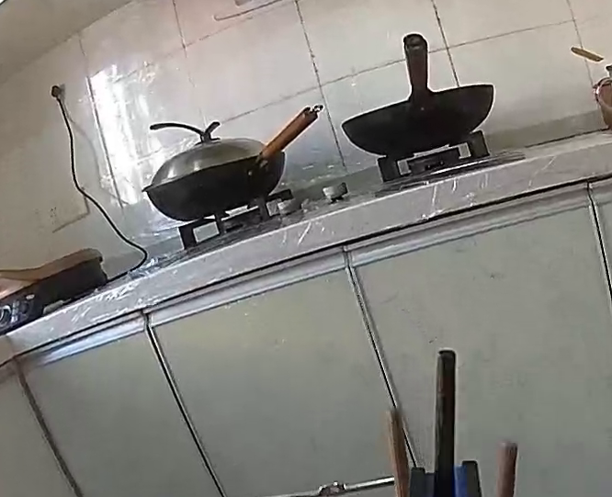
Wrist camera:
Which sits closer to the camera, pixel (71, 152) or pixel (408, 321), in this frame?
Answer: Pixel (408, 321)
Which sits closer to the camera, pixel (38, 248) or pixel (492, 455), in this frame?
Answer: Pixel (492, 455)
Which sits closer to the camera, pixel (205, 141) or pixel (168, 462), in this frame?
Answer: Pixel (168, 462)
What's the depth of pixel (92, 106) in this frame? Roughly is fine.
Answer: Around 1.6 m
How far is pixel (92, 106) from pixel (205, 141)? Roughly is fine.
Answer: Around 0.6 m
